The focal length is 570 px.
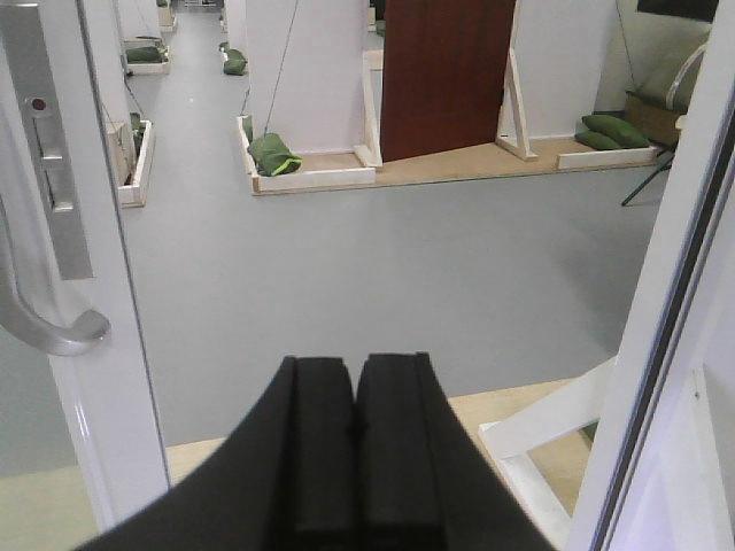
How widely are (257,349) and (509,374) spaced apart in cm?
73.1

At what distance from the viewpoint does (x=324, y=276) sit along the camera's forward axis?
6.766 feet

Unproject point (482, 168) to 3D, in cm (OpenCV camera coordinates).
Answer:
(67.4, -45.4, 305.3)

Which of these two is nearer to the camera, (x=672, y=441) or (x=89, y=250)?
(x=89, y=250)

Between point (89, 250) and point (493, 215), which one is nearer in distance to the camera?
point (89, 250)

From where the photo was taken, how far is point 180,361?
1.618m

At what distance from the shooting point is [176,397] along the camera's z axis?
1.486 meters

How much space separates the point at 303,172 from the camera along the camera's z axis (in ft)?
9.038

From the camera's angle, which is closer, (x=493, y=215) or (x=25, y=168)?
(x=25, y=168)

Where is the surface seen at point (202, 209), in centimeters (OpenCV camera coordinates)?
(-69.5, -19.3, 254.1)

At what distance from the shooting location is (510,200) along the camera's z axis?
2723 millimetres

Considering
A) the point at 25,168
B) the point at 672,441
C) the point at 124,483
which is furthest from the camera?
the point at 672,441

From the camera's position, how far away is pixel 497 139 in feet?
11.102

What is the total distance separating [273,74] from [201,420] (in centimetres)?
201.2

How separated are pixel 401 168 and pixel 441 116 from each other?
0.395 meters

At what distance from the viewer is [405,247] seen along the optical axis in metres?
2.281

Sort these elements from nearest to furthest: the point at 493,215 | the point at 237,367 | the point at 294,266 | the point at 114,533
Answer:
the point at 114,533, the point at 237,367, the point at 294,266, the point at 493,215

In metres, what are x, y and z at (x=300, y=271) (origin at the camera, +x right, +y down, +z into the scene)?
(-0.211, 0.070, 2.082)

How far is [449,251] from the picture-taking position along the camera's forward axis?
2.265m

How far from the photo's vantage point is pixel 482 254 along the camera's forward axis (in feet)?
7.391

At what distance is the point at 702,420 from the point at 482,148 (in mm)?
2734

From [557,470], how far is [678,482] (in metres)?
0.563

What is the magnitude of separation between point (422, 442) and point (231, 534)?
3.1 centimetres
